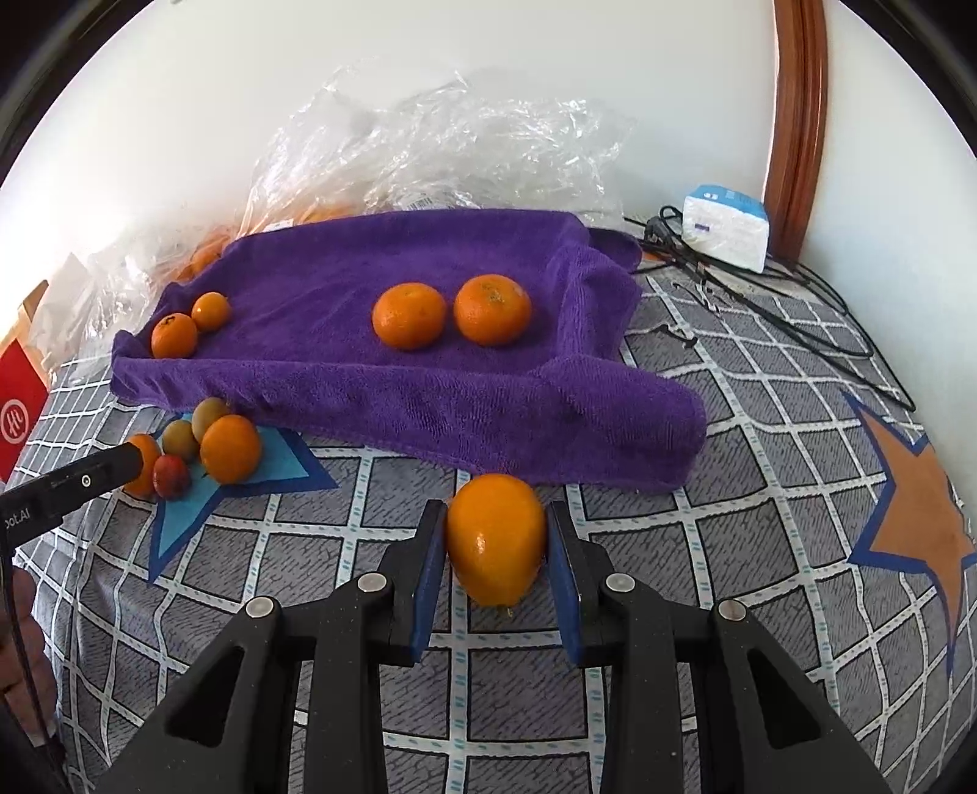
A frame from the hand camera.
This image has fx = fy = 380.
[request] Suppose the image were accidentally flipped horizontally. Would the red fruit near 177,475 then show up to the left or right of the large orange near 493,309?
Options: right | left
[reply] right
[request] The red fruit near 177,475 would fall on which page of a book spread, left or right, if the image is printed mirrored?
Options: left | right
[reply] right
